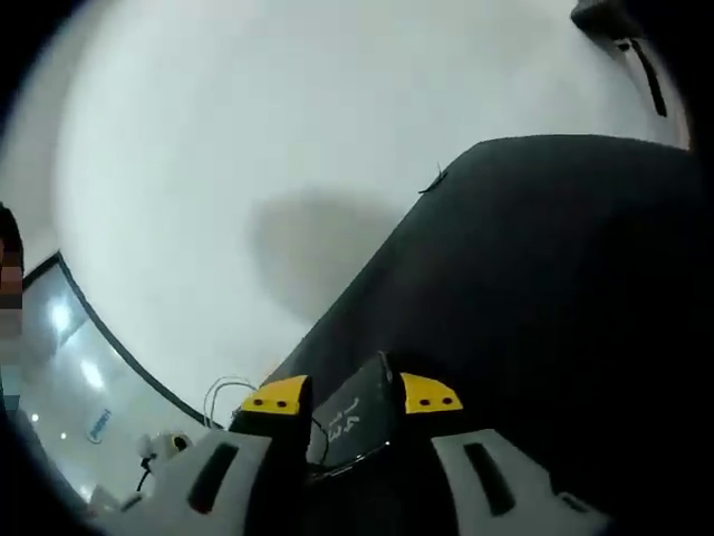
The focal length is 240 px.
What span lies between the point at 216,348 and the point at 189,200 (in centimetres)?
40.7

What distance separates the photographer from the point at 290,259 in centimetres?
41.0

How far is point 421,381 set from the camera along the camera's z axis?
98 mm

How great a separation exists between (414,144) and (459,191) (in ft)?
0.439

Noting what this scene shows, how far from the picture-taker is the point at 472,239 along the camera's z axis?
0.511ft

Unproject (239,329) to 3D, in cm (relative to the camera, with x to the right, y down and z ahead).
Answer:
(-28.1, 14.9, 50.1)

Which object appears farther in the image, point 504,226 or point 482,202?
point 482,202

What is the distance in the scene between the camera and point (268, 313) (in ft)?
1.538

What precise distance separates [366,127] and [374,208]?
127mm

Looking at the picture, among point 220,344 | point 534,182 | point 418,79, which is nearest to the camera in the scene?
point 534,182

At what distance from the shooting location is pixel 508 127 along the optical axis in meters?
0.274

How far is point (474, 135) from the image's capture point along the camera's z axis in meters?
0.290

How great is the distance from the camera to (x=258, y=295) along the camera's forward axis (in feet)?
1.478

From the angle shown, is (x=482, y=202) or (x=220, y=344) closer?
(x=482, y=202)

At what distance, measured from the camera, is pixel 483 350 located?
0.094m

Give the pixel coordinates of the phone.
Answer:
(355, 427)

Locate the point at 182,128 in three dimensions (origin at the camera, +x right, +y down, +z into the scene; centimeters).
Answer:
(-34.3, -27.3, 30.6)

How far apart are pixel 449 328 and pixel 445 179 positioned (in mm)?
236
